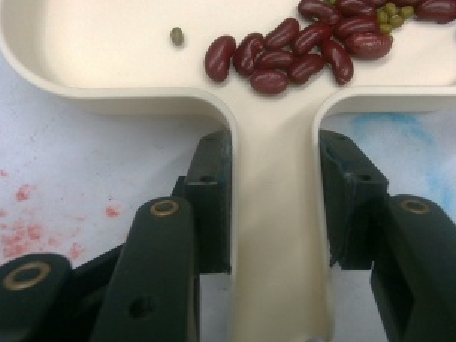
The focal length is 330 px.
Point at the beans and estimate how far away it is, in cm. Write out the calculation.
Pixel: (298, 48)
Edge pixels: (293, 49), (328, 26)
Size in the image = sqrt((328 - 293)^2 + (49 - 26)^2) = 42 px
Real size: about 1.4 cm
Depth = focal length * real size / size in the image = 330 * 1.4 / 42 = 11.0 cm
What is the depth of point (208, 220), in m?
0.071
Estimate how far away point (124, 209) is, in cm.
11.5
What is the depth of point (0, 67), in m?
0.124
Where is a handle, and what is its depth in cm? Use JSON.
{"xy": [275, 224], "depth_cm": 10.2}
